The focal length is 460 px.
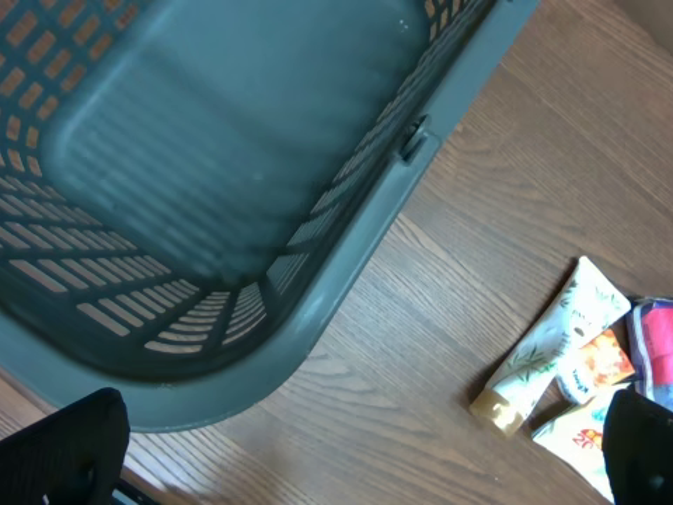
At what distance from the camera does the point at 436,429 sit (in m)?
0.470

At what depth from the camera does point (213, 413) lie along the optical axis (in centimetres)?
17.5

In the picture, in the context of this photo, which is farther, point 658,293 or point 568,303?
point 658,293

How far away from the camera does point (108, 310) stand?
23.2 cm

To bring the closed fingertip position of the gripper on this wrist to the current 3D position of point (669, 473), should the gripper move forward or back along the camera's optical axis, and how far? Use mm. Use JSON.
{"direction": "back", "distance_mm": 27}

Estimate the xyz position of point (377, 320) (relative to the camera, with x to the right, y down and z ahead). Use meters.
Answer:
(0.043, 0.070, 0.470)

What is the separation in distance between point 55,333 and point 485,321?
1.343ft

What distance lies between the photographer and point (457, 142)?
0.495 m

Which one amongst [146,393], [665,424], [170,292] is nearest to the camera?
[665,424]

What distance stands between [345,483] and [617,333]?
1.110ft

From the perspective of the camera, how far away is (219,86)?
1.454 feet

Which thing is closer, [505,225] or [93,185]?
[93,185]

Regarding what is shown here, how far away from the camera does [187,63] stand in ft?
1.444

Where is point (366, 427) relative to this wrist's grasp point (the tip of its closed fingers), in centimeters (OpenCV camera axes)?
(2.7, 14.4, 36.7)

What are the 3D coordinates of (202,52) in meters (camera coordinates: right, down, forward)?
(-0.128, -0.192, 0.443)

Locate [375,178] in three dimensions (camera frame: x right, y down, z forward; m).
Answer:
(0.017, -0.031, 0.194)

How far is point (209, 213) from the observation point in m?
0.434

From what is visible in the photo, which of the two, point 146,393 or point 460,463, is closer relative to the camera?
point 146,393

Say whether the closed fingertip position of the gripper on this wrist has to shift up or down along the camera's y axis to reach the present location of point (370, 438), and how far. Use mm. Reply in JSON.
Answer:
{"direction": "down", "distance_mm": 155}

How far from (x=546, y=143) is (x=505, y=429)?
315 mm

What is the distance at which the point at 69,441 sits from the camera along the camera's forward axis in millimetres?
75

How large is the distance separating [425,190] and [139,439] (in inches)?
14.79

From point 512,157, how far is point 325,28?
244 mm

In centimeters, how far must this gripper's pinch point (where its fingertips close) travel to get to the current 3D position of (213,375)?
9.7

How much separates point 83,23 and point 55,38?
0.089 feet

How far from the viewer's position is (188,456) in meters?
0.440

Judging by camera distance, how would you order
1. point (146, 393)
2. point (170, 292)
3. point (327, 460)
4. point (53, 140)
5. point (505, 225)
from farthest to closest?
1. point (505, 225)
2. point (327, 460)
3. point (53, 140)
4. point (170, 292)
5. point (146, 393)
